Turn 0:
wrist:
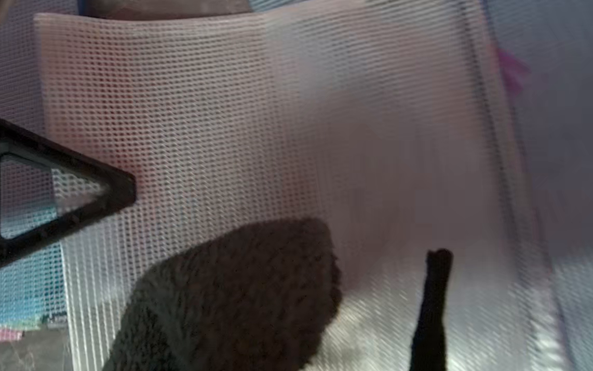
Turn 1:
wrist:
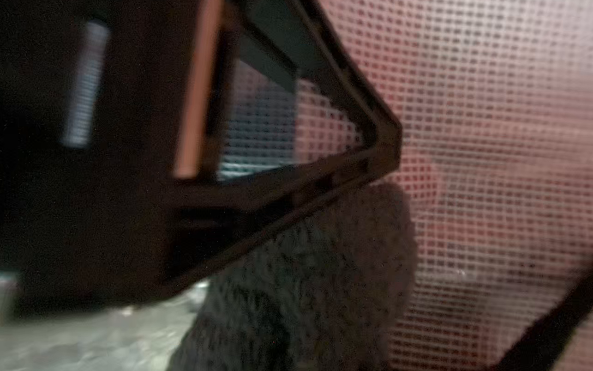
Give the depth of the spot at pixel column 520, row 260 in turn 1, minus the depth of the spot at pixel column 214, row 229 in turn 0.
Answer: -8.7 centimetres
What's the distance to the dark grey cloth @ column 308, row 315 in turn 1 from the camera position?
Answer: about 7.5 centimetres
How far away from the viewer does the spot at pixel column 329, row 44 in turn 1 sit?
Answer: about 7.2 centimetres
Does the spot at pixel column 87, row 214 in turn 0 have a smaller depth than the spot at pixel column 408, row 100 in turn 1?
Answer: no
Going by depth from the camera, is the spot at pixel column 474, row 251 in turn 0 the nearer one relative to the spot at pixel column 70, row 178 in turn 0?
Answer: no
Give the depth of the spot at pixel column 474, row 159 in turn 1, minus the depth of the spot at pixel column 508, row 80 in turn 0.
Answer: -9.6 centimetres
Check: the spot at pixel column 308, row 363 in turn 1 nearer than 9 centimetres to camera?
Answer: yes
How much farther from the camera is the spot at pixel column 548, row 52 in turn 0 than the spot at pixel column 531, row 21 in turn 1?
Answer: 10.5 centimetres
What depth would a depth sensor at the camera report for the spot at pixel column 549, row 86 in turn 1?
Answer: about 9.8 centimetres
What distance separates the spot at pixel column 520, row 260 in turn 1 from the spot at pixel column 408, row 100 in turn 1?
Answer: about 6.7 centimetres
